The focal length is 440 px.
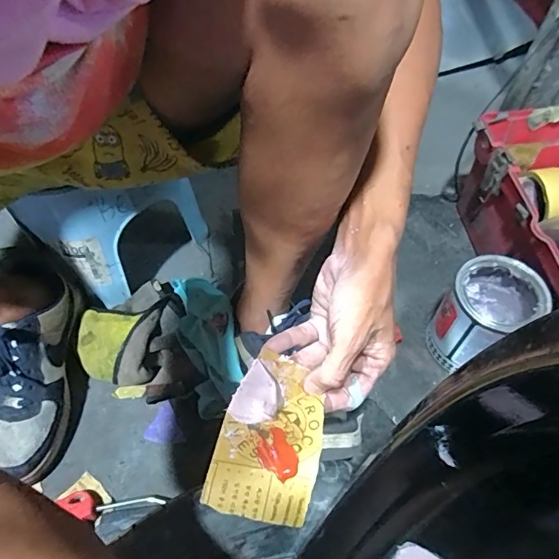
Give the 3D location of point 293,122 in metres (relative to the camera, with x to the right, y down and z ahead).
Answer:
(0.009, -0.094, 0.265)

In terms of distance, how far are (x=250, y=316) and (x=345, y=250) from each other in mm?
172

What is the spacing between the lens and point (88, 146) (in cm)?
36.8

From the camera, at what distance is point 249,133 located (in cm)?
29.0

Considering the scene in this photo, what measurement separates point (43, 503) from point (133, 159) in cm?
26.5

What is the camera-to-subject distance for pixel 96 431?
1.769 feet

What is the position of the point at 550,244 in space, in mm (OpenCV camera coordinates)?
(301, -38, 484)

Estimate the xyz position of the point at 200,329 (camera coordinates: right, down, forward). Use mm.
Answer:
(-97, 62, 534)

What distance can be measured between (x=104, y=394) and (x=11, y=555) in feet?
1.117

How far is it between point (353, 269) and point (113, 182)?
0.225 meters

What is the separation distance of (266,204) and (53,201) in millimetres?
297

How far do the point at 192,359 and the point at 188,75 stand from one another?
344 millimetres

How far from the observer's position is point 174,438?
52.4 cm

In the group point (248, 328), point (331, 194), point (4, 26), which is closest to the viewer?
point (4, 26)

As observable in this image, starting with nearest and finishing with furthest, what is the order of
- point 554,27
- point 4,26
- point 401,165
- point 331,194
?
point 4,26 < point 331,194 < point 401,165 < point 554,27

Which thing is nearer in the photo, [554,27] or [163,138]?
[163,138]

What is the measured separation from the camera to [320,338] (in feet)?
1.183

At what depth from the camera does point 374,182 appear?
34.7 cm

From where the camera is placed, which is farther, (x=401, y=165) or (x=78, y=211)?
(x=78, y=211)

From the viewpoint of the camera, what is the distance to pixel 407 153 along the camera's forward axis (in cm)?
34.9

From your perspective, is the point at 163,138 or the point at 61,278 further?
the point at 61,278

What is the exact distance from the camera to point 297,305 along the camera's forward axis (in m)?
0.481

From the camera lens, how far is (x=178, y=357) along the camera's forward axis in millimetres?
547
